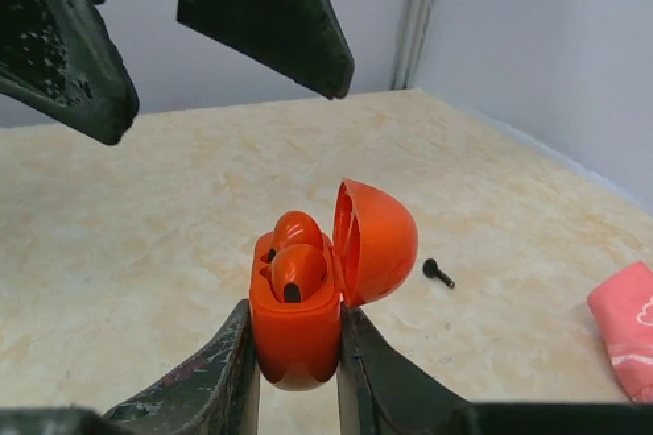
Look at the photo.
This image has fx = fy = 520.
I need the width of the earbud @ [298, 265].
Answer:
0.5 inches
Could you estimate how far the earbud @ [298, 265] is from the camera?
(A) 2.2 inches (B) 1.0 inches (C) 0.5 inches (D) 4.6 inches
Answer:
D
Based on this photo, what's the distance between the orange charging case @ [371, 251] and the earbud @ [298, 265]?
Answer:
0.7 inches
